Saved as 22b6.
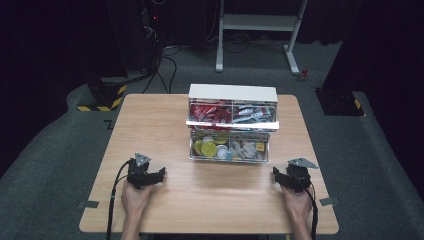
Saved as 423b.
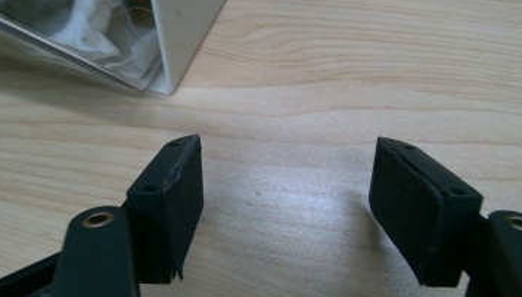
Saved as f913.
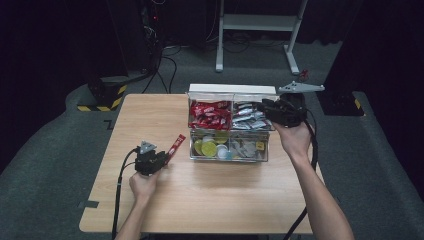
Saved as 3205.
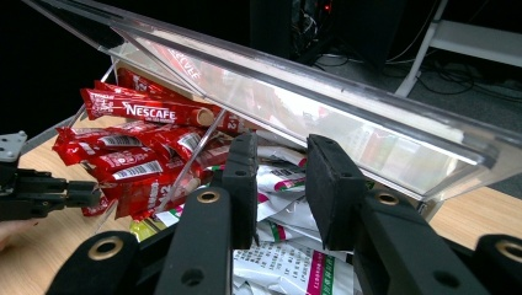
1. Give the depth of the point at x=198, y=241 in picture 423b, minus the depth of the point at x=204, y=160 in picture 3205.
-9.3 cm
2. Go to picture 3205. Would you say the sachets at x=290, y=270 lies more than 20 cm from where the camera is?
no
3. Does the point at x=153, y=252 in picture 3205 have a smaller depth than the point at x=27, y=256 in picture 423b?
yes
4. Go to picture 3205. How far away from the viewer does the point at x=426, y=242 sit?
5.5 cm
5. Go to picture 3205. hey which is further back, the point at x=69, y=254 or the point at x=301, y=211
the point at x=69, y=254
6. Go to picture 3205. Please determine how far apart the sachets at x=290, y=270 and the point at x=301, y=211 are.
3.3 cm
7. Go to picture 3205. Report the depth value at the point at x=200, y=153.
20.2 cm
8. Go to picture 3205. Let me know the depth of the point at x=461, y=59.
176.1 cm
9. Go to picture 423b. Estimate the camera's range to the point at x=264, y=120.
12.9 cm
